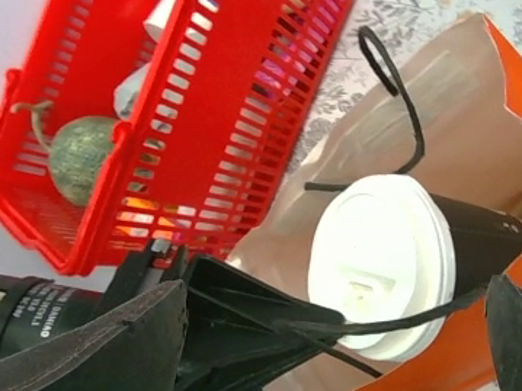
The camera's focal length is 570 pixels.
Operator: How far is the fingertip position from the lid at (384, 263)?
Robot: approximately 11.8 cm
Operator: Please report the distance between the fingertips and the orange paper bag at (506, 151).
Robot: approximately 28.8 cm
